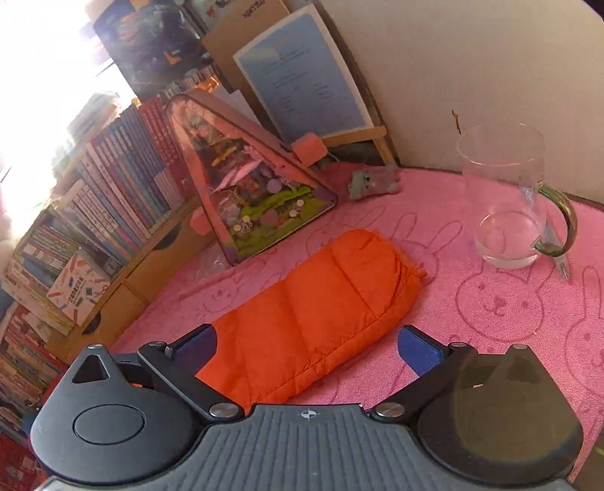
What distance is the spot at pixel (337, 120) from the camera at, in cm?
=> about 35.3 cm
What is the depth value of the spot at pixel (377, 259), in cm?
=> about 24.5 cm
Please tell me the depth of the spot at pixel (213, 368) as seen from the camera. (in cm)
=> about 24.3 cm
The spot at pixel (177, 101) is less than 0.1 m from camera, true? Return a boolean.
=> false
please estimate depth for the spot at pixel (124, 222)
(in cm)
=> about 44.6 cm
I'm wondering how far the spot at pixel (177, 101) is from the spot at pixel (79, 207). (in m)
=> about 0.309 m
